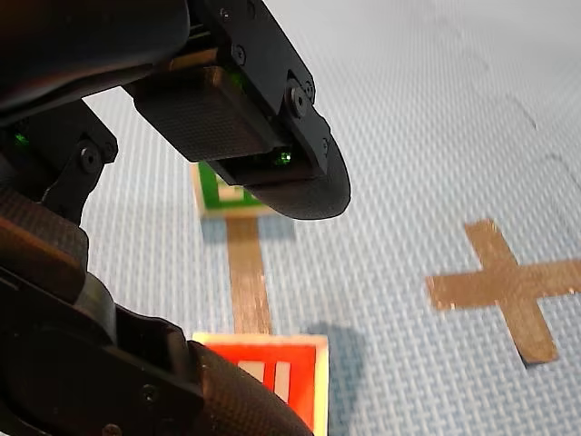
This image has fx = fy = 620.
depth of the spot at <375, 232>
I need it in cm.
22.5cm

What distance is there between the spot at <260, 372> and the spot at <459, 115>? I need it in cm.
19.7cm

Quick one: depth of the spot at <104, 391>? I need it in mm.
79mm

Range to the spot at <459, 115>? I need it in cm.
28.4cm

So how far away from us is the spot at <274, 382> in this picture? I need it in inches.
5.6in

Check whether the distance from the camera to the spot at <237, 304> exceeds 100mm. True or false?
true

